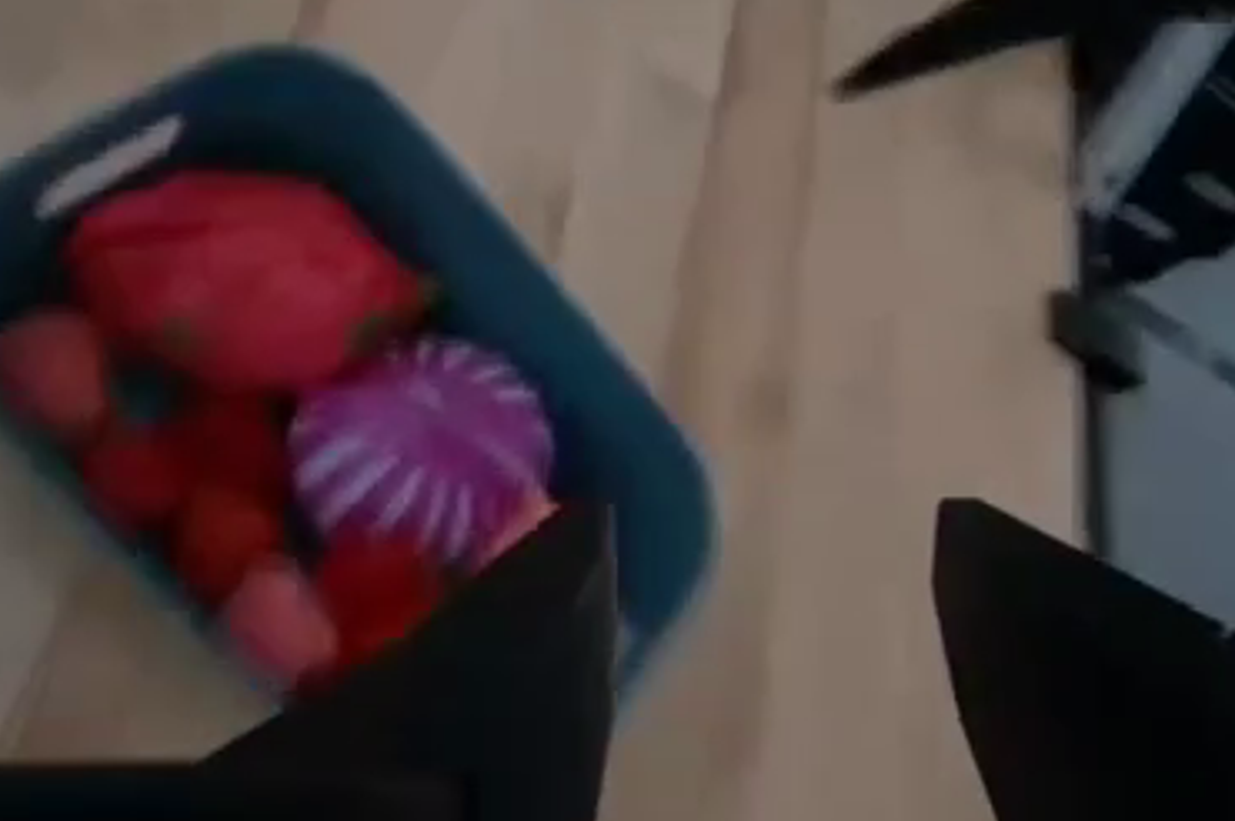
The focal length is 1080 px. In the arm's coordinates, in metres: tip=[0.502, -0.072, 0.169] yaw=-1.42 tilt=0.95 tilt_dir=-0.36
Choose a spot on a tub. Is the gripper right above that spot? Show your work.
Tub: pixel (602, 438)
Spot straight below the gripper: (283, 730)
Offset right in the picture ~ 0.055 m
Offset up in the picture ~ 0.069 m
Picture right, in the arm's axes = (cos(yaw), sin(yaw)) = (cos(-1.42), sin(-1.42)) = (0.150, -0.989)
Picture up, in the arm's axes = (-sin(yaw), cos(yaw)) = (0.989, 0.150)
Move = offset right * picture right + offset up * picture up = 0.055 * (0.150, -0.989) + 0.069 * (0.989, 0.150) = (0.076, -0.044) m
Goal = tip + move = (0.502, -0.072) + (0.076, -0.044) = (0.578, -0.116) m
Distance to move = sqrt(0.076**2 + (-0.044)**2) = 0.088 m
Lined up (within 0.02 m)? 0.088 >= 0.02, so no
